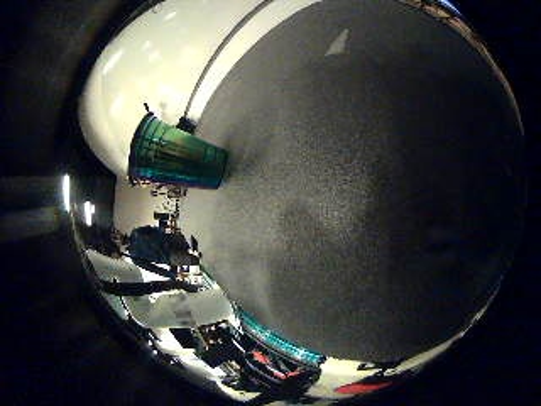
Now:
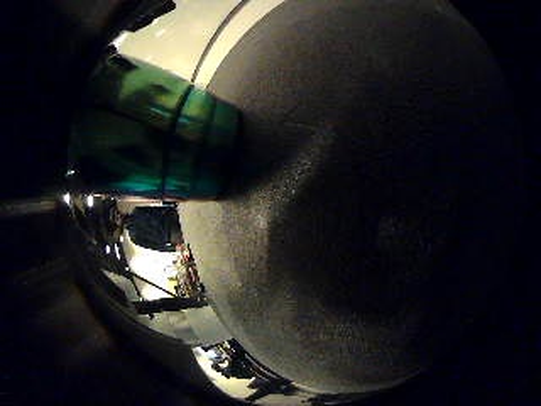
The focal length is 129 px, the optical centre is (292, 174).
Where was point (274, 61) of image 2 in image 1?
[231, 131]
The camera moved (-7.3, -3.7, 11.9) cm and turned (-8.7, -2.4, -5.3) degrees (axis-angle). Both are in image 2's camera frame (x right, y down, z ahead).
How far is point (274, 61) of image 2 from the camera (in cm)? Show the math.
In image 1: (231, 131)
Lens distortion: too large to triangulate
Estimated depth ≈ 6.4 cm
